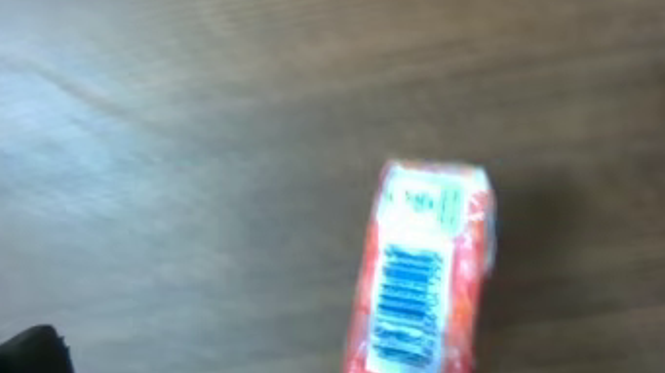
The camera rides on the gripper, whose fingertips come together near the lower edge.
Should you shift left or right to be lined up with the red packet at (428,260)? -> right
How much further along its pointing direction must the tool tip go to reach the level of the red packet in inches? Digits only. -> 1.6
